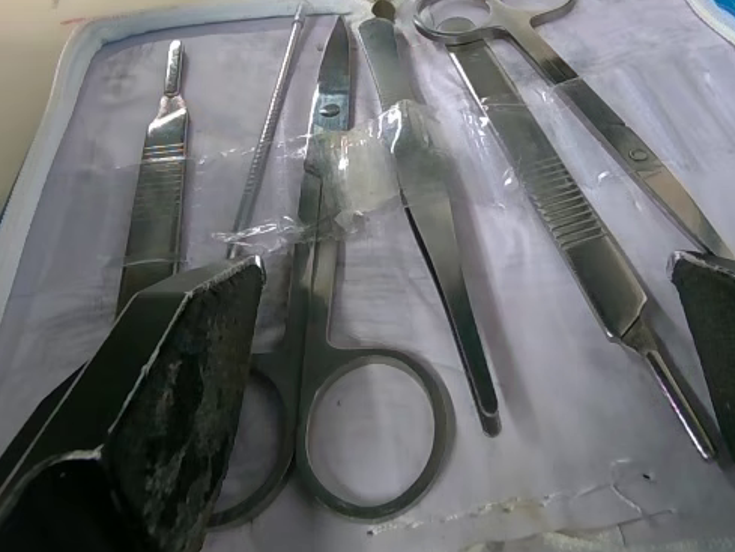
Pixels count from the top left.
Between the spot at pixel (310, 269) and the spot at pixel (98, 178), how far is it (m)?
0.054 metres
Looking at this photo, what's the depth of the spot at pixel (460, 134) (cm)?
12.0 centimetres
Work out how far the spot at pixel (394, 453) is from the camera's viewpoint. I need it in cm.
8.8 centimetres
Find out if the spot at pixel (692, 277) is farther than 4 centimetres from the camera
yes
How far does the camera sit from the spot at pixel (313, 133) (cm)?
12.5 centimetres
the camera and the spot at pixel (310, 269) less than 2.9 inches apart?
no
